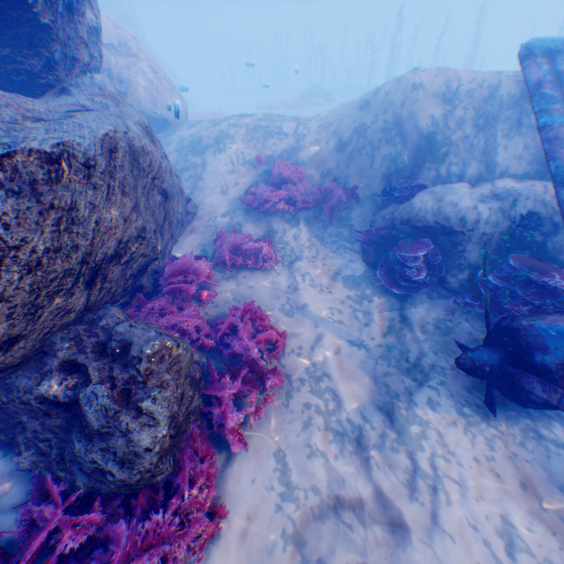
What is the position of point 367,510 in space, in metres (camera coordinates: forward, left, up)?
(3.46, -1.04, -2.81)

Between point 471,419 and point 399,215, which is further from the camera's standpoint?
point 399,215

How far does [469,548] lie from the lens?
127 inches

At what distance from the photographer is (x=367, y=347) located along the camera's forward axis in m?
5.46

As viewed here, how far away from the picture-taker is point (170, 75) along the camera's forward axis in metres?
35.7

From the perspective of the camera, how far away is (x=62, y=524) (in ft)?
9.12

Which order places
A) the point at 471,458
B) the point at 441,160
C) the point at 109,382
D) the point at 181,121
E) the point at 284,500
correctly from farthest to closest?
the point at 181,121 > the point at 441,160 > the point at 471,458 > the point at 284,500 > the point at 109,382

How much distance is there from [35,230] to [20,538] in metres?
3.02

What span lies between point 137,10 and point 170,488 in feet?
241

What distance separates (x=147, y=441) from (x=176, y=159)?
36.2ft

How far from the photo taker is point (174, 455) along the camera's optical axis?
10.7 feet

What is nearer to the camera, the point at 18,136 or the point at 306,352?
the point at 18,136

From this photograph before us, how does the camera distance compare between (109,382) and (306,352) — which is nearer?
(109,382)

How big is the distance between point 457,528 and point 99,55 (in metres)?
12.2

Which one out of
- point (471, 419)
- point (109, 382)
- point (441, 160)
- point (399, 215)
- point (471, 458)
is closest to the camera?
point (109, 382)

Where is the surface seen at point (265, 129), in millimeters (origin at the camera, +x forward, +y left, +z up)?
(11008, 636, 5968)

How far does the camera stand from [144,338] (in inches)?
131

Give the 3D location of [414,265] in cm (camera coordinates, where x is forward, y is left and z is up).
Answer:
(629, -296, 36)

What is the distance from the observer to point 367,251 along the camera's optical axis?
7.66 m

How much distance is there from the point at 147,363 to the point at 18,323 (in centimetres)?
126

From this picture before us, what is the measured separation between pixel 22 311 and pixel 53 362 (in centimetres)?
79

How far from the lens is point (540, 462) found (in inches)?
155

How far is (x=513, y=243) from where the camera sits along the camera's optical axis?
19.2 ft
